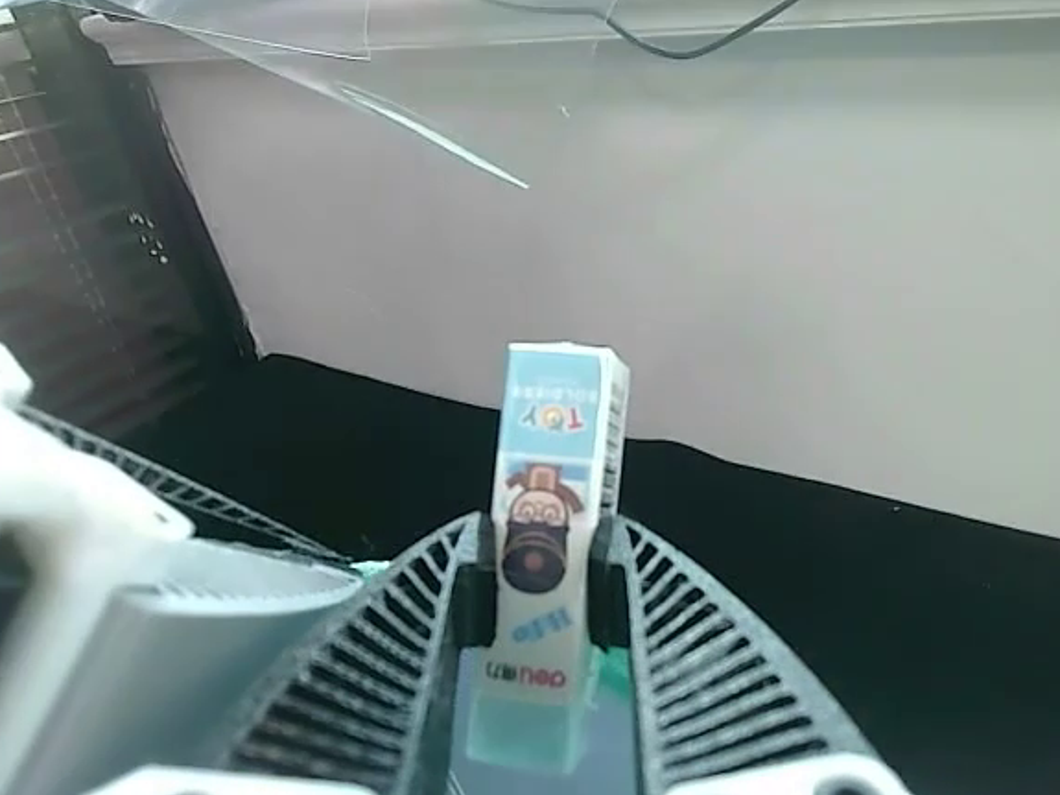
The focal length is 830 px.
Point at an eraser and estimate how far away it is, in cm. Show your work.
Position in the image: (563, 425)
Endpoints: (525, 766), (571, 344)
Size in pixels = √((571 - 525)² + (766 - 344)²) = 424 px
Actual size ≈ 6.9 cm
Distance = focal length × actual size / size in pixels = 830 × 6.9 / 424 = 13.5 cm
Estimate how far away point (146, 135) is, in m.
0.647
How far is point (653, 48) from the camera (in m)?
0.359
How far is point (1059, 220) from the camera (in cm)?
33.6
